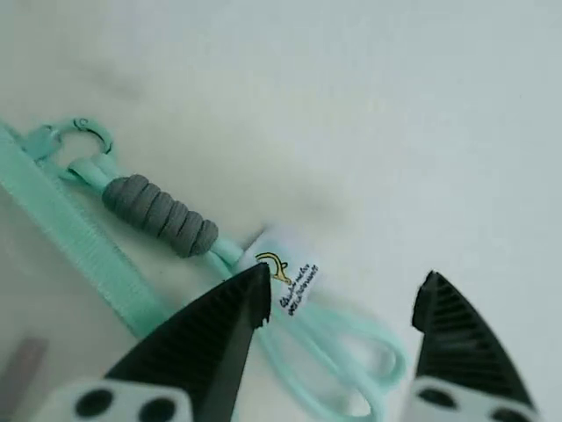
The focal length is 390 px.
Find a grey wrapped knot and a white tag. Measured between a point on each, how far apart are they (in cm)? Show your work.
Grey wrapped knot: at (159, 212), depth ≈ 15.4 cm
White tag: at (290, 273), depth ≈ 16.7 cm
Offset in the image plane ≈ 5.7 cm
Depth offset = 16.7 − 15.4 = 1.3 cm
Total distance = √(offset in the image plane² + depth offset²) = √(5.7² + 1.3²) = 5.8 cm
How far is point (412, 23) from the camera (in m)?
0.181
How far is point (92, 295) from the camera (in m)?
0.152
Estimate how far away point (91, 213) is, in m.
0.155
